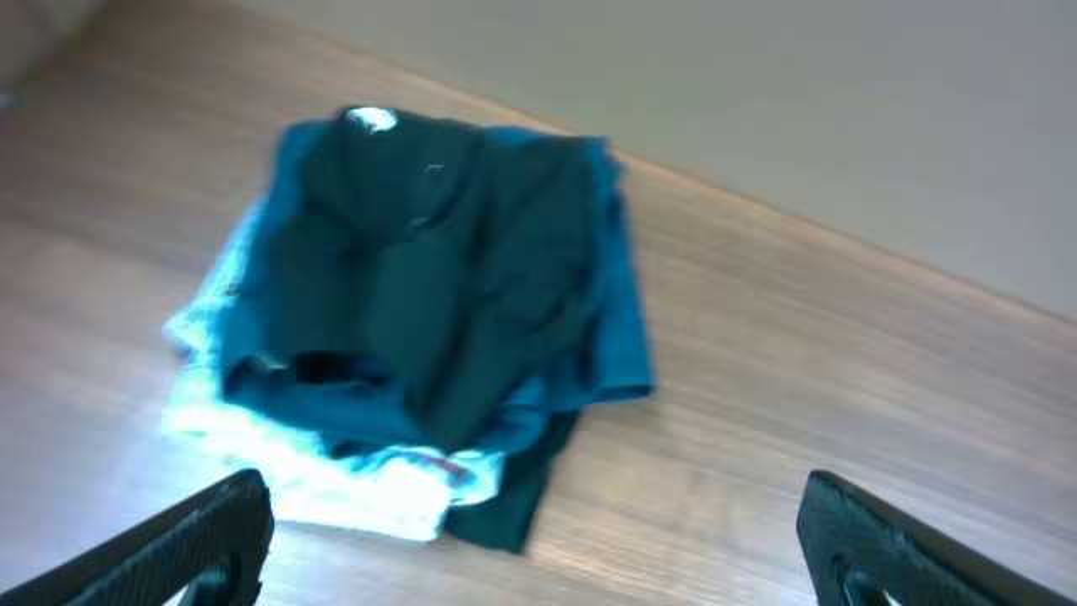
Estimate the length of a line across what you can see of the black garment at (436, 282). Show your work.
Real span ~ 19.9 cm
Edges: (251, 254), (580, 305)
Span in pixels = sqrt((580 - 251)**2 + (305 - 254)**2) = 333 px
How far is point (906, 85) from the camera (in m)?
0.396
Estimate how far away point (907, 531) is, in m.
0.070
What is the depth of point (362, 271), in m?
0.321
